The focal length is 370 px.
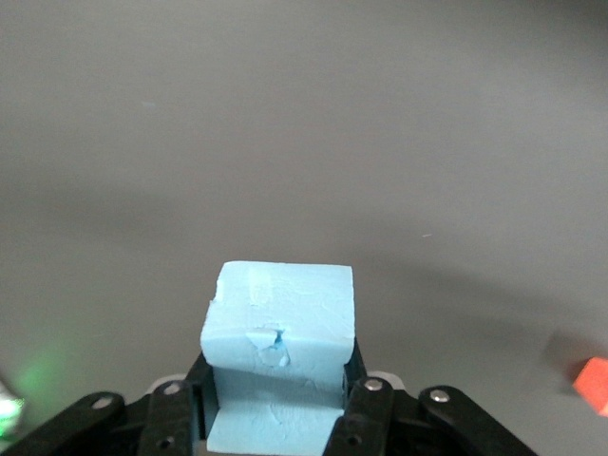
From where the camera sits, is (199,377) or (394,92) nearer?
(199,377)

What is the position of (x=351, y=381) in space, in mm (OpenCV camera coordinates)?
(15, 50, 123)

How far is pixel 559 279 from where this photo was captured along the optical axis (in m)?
0.547

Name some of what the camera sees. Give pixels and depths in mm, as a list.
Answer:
- blue block (276, 348): 124 mm

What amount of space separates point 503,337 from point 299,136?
448 millimetres

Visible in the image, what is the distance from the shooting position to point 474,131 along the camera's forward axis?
47.3cm

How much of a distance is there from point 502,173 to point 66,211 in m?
0.596

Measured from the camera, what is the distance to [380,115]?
465 millimetres

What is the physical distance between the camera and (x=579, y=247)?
0.530 meters

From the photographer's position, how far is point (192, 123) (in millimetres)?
465

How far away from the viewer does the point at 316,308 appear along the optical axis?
5.36 inches

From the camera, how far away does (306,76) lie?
448 millimetres

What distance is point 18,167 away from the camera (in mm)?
481

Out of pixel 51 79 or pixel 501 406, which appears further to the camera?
pixel 501 406

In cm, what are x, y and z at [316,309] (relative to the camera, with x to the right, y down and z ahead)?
(0.4, 2.8, 13.6)

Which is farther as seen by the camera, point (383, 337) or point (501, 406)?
point (501, 406)

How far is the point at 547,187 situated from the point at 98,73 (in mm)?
600

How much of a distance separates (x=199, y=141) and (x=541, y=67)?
433 millimetres
